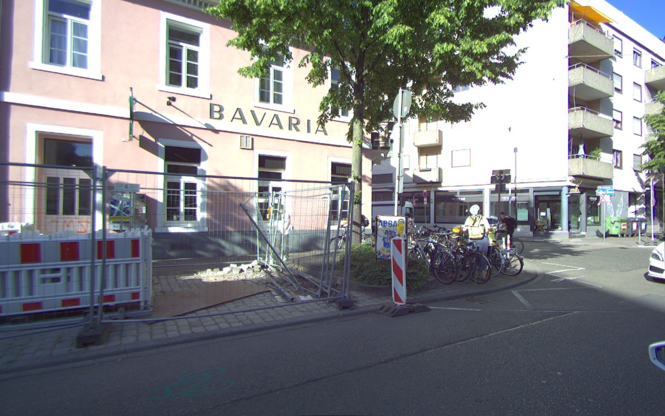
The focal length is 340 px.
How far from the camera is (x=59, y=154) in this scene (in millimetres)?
13771

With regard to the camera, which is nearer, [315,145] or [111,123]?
[111,123]

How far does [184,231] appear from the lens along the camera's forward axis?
1092 cm

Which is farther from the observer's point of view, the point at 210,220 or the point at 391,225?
the point at 210,220

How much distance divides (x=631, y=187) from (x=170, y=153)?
3471 centimetres

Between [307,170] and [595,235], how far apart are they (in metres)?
20.9

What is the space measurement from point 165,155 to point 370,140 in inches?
332

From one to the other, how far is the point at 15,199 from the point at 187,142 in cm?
451

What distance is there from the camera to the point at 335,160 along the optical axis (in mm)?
14017

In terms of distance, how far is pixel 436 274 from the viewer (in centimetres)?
782

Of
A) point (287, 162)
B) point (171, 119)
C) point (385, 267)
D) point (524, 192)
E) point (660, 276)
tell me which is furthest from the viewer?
point (524, 192)

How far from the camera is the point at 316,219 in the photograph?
1332 centimetres

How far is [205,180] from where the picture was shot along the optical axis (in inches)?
444

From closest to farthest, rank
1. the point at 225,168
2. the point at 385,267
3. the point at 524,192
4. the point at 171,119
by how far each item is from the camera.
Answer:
the point at 385,267 → the point at 171,119 → the point at 225,168 → the point at 524,192

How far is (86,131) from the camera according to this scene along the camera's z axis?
9.62m

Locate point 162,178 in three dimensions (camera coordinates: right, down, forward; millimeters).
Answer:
(-5450, -965, 10753)

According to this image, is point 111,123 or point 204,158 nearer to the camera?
point 111,123

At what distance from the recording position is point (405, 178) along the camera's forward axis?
97.5 feet

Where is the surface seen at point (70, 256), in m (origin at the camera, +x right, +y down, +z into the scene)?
(-3.53, 0.58, 4.56)

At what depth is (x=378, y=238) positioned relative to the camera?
7.03 meters

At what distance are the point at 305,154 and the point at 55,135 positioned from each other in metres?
7.62

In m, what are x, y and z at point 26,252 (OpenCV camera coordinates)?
(-3.92, 0.51, 4.33)

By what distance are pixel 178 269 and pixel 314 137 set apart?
277 inches
